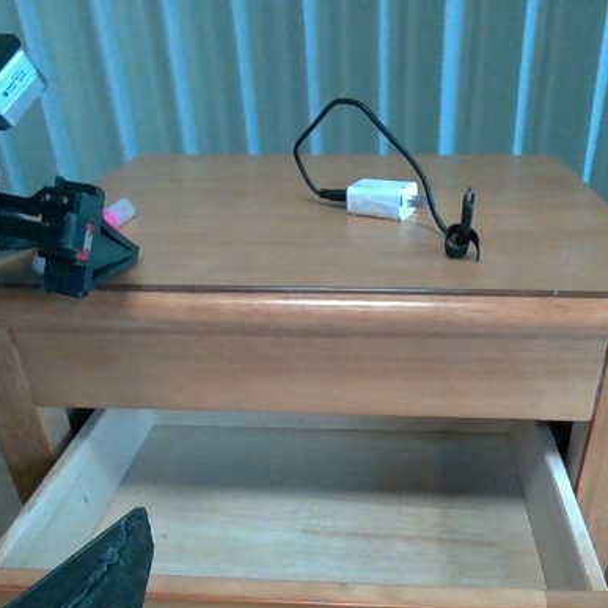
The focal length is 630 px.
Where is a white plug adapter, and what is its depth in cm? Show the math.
Location: (380, 198)
Opposite edges: (346, 196), (415, 202)
Span in the image = √((415 - 346)² + (202 - 196)²) = 69 px
Actual span ≈ 5.3 cm
Distance from the camera = focal length × actual span / span in the image = 630 × 5.3 / 69 = 48.4 cm
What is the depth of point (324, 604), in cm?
28.8
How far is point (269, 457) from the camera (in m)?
0.544
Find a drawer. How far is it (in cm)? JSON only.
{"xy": [253, 604], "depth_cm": 29.0}
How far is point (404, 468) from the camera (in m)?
0.528
